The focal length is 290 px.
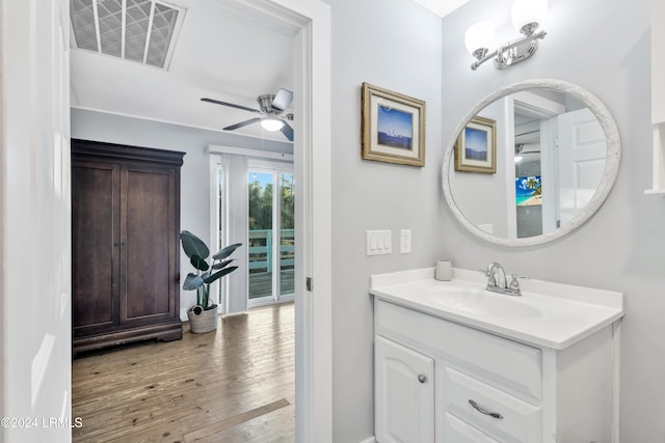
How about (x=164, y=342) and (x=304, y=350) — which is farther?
(x=164, y=342)

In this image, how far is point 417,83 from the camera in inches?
66.4

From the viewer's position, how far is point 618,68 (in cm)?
115

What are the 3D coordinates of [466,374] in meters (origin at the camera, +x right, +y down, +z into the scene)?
(0.49, 0.56, 1.09)

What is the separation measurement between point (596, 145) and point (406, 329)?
3.62 ft

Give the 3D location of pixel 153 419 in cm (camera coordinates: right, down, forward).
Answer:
(-114, 126, 187)

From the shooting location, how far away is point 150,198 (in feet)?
9.71

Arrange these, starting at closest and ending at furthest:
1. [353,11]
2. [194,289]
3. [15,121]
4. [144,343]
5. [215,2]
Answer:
1. [15,121]
2. [215,2]
3. [353,11]
4. [144,343]
5. [194,289]

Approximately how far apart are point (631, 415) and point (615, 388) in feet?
0.34

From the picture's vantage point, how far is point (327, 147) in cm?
134

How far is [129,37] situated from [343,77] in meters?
1.60

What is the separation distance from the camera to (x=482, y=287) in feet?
4.97

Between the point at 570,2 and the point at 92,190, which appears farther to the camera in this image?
the point at 92,190

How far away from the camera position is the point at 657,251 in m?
1.07

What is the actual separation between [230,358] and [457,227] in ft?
7.58

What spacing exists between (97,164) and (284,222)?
8.14 ft

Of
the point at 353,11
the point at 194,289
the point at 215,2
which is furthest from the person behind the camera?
the point at 194,289

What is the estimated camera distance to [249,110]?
9.05ft

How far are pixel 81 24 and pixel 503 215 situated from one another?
2.69m

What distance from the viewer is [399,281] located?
1589mm

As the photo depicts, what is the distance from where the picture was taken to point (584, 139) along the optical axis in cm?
125

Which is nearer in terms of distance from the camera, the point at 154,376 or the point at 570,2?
the point at 570,2

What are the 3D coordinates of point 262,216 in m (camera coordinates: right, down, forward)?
(-1.06, -0.08, 4.47)
